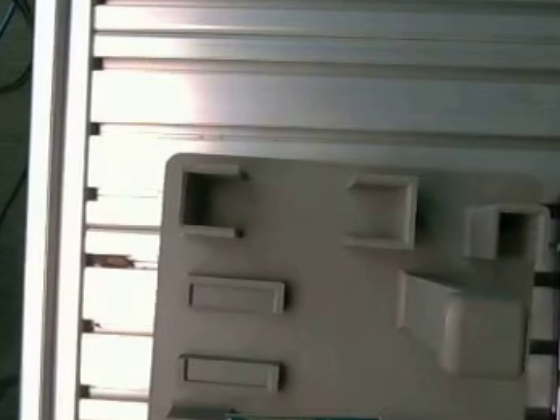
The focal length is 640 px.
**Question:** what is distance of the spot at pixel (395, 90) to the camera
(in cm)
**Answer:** 38.1 centimetres.

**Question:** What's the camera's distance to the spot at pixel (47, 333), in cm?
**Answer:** 38.3 centimetres.

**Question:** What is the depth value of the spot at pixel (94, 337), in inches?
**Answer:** 15.0 inches.

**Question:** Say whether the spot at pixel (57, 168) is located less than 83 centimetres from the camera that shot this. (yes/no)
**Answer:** Yes.

